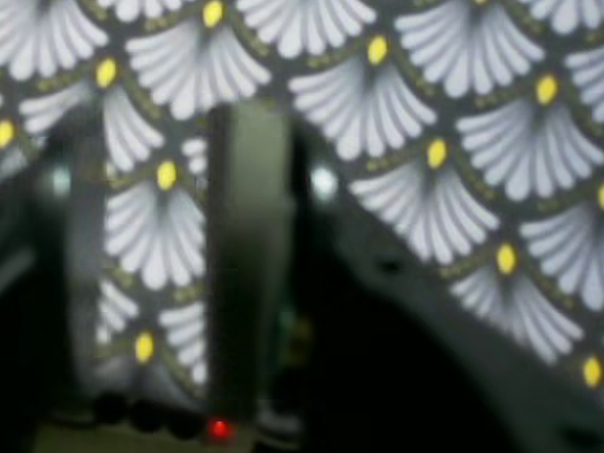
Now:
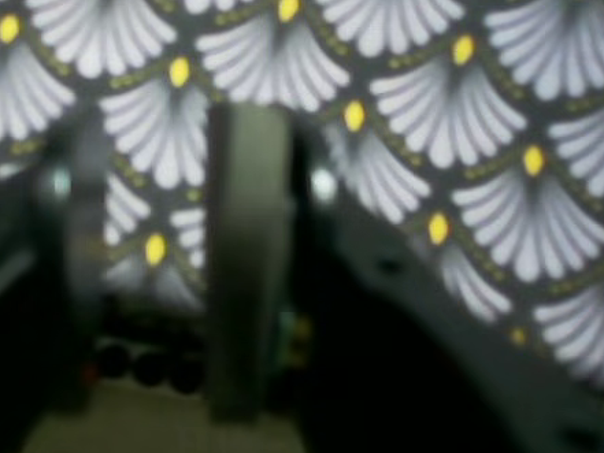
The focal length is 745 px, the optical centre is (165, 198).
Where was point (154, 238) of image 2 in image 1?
[142, 337]
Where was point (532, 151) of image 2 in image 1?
[504, 249]
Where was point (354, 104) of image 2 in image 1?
hidden
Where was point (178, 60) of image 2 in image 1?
[165, 164]
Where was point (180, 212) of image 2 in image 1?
[167, 312]
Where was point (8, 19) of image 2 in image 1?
[3, 125]
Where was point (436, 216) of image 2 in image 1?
hidden
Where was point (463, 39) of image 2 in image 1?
[436, 143]
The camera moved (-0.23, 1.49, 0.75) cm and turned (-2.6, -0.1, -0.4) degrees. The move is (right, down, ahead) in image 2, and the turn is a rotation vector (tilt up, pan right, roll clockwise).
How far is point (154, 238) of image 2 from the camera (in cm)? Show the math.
Same point in image 1: (142, 337)
Lens distortion: small
With the camera's turn undone = (142, 337) rotated by (2.6, 0.1, 0.4) degrees = (143, 302)
Shift in y = 302 - 238 = 64 px
Pixels from centre = 302 - 198 = 104 px
Depth = (focal length * move down - pixels from centre * move ahead) / shift = (745 * 1.49 - 104 * 0.75) / 64 = (1110.05 - 78) / 64 = 1032.05 / 64 = 16.1 cm
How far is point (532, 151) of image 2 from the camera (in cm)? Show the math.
Same point in image 1: (504, 249)
Lens distortion: small
With the camera's turn undone = (504, 249) rotated by (2.6, 0.1, 0.4) degrees = (505, 218)
Shift in y = 218 - 151 = 67 px
Pixels from centre = 218 - 198 = 20 px
Depth = (focal length * move down - pixels from centre * move ahead) / shift = (745 * 1.49 - 20 * 0.75) / 67 = (1110.05 - 15) / 67 = 1095.05 / 67 = 16.3 cm
